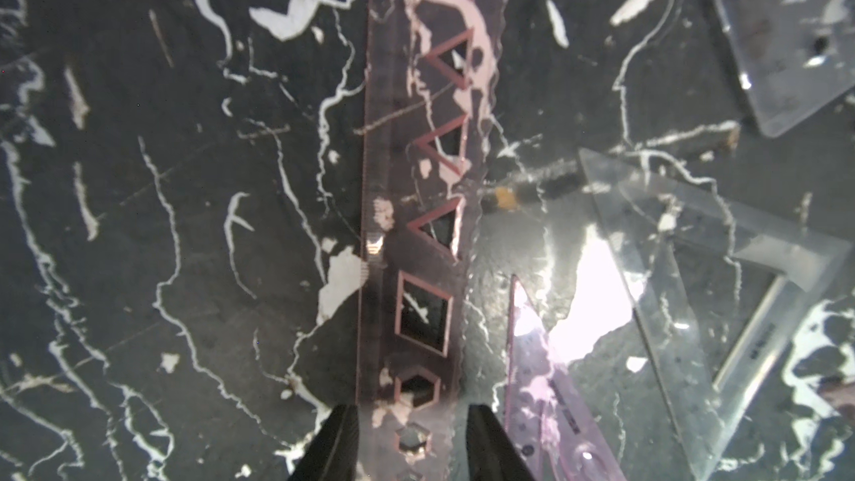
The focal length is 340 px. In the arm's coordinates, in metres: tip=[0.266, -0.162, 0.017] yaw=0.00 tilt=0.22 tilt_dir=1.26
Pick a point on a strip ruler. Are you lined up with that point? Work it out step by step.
Strip ruler: pixel (382, 147)
Spot straight below the gripper: (413, 399)
Offset right in the picture ~ -0.007 m
Offset up in the picture ~ 0.071 m
Picture right, in the arm's axes = (cos(yaw), sin(yaw)) = (cos(0.00), sin(0.00)) = (1.000, 0.000)
Picture up, in the arm's axes = (-sin(yaw), cos(yaw)) = (0.000, 1.000)
Move = offset right * picture right + offset up * picture up = -0.007 * (1.000, 0.000) + 0.071 * (0.000, 1.000) = (-0.007, 0.071) m
New position = tip + move = (0.266, -0.162) + (-0.007, 0.071) = (0.259, -0.091) m
Distance to move = sqrt((-0.007)**2 + 0.071**2) = 0.071 m
Lined up (within 0.02 m)? 0.071 >= 0.02, so no
